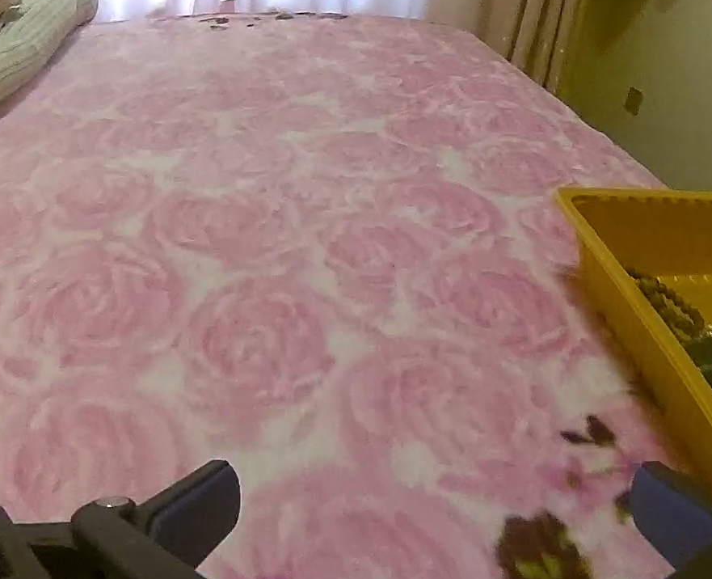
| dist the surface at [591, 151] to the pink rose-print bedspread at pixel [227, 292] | 481 millimetres |
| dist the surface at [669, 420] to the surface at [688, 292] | 146 millimetres |
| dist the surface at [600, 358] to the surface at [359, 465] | 172 millimetres |
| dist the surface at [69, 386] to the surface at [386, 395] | 174 millimetres |
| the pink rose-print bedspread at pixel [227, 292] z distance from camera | 384 millimetres |
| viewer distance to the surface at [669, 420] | 301 millimetres |
